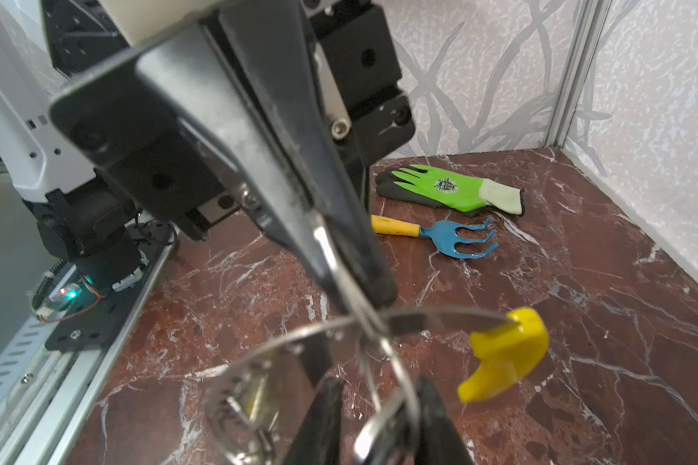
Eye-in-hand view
gap fingertips the yellow segment at x=386, y=225 (cm) = 41.3
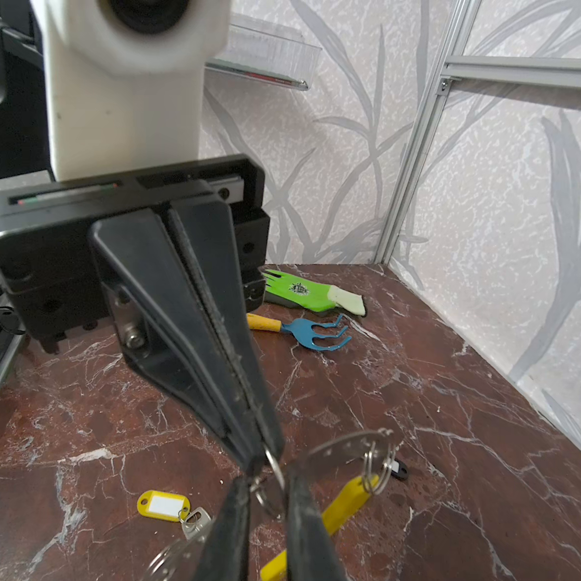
gap fingertips the yellow tag at x=158, y=504 (cm) = 27.2
